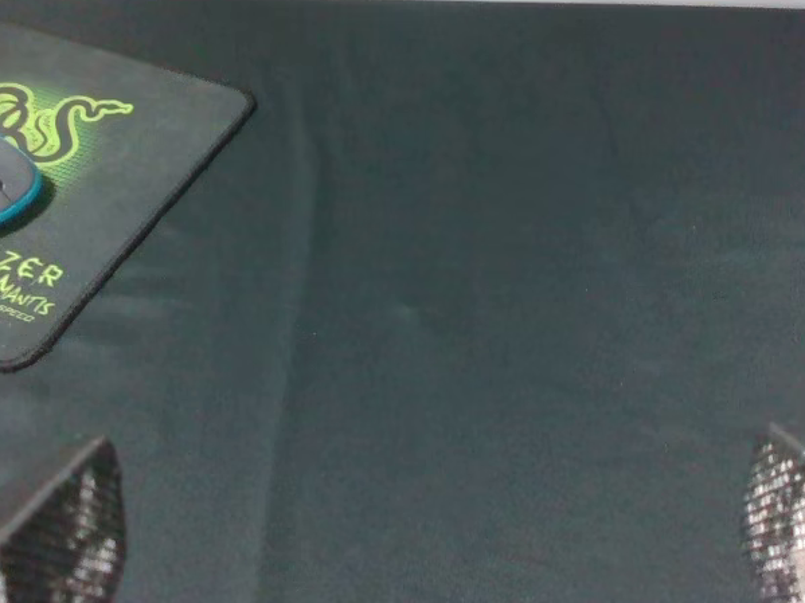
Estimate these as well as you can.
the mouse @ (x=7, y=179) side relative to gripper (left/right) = left
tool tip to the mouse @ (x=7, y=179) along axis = 36.7 cm
